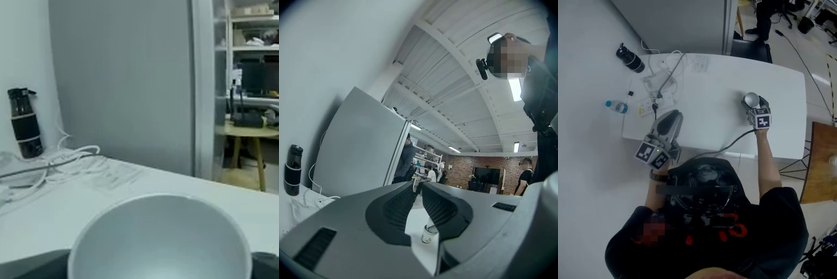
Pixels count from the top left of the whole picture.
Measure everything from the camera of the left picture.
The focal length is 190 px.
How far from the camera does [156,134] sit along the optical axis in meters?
0.57

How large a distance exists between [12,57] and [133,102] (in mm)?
501

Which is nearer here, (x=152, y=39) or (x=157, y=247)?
(x=157, y=247)

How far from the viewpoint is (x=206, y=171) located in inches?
19.94

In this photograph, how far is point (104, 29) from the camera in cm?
55.1

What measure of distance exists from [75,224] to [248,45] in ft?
10.18

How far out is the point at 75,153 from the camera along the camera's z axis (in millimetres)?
656

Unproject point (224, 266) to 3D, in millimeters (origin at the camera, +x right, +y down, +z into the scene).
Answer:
(40, 61, 76)

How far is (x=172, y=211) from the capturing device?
9.3 centimetres

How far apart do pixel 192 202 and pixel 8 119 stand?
778mm

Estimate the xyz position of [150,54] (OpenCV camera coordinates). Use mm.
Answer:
(29, -231, 507)

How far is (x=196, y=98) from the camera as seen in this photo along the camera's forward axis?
479mm

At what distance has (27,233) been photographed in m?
0.30

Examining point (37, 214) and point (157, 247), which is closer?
point (157, 247)

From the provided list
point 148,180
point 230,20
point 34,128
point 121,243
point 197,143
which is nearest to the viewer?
point 121,243

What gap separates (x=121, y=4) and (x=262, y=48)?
8.839 ft

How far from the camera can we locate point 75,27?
0.60 m
